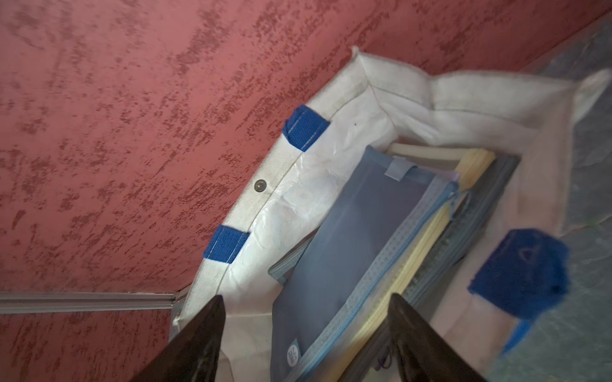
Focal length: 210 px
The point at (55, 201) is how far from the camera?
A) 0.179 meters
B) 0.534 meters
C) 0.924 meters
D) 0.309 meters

D

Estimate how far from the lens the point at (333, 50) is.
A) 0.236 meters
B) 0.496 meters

A

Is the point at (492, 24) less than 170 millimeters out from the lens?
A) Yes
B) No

B

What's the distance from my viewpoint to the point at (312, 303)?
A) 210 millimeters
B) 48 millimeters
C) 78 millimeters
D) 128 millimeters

A

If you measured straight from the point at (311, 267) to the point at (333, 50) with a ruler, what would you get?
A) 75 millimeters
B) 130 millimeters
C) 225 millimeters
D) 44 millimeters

C

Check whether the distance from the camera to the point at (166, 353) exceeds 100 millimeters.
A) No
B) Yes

A

